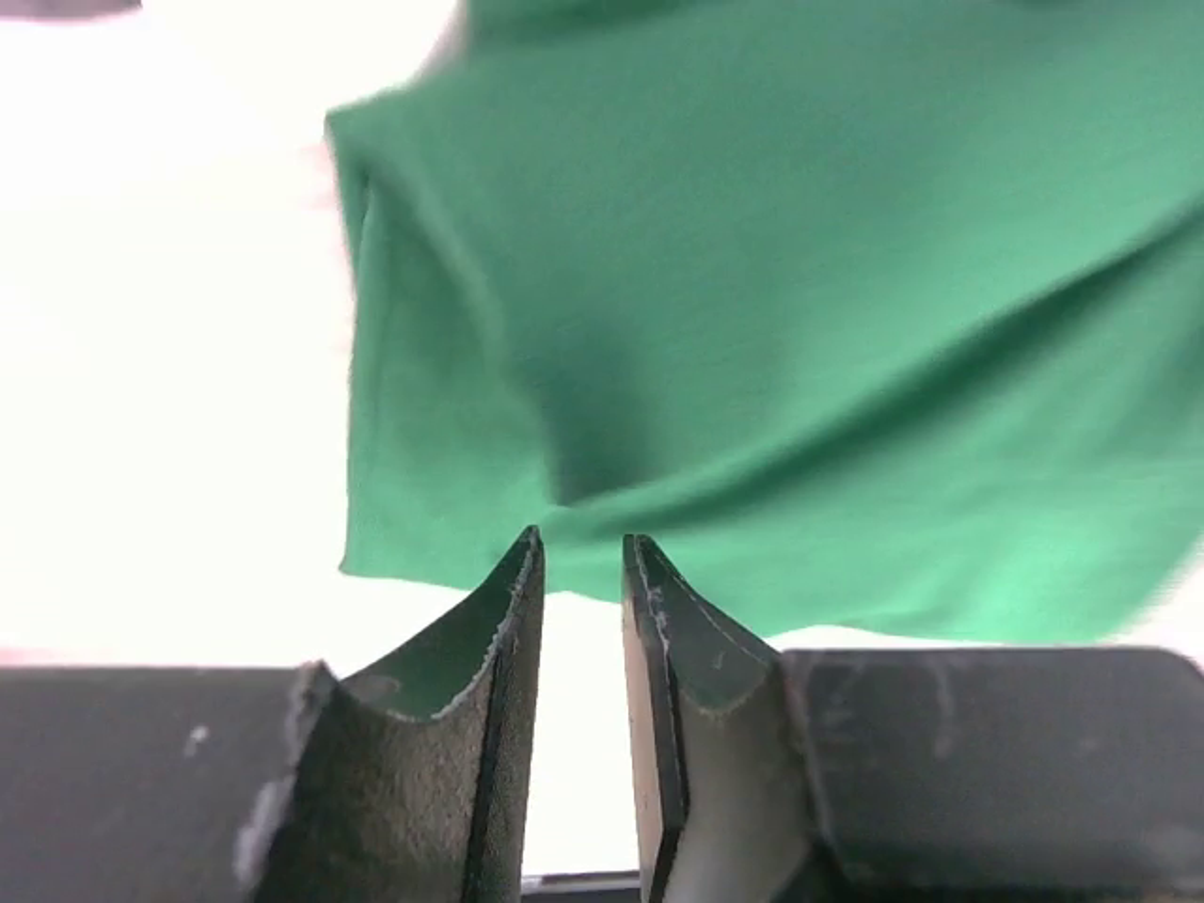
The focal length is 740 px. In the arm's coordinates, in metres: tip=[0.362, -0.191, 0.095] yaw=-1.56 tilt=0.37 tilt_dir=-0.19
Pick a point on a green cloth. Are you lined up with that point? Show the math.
Green cloth: pixel (813, 292)
Spot straight below the gripper: (571, 408)
Error right in the picture ≈ 0.063 m
Error up in the picture ≈ 0.032 m
Picture right, in the arm's axes = (cos(yaw), sin(yaw)) = (cos(-1.56), sin(-1.56)) = (0.011, -1.000)
Picture up, in the arm's axes = (-sin(yaw), cos(yaw)) = (1.000, 0.011)
Move = error right × picture right + error up × picture up = 0.063 × (0.011, -1.000) + 0.032 × (1.000, 0.011) = (0.033, -0.063) m
New position = tip + move = (0.362, -0.191) + (0.033, -0.063) = (0.395, -0.254) m
Length of the move = √(0.033² + (-0.063)²) = 0.071 m
Lined up (within 0.02 m)? 0.071 ≥ 0.02, so no
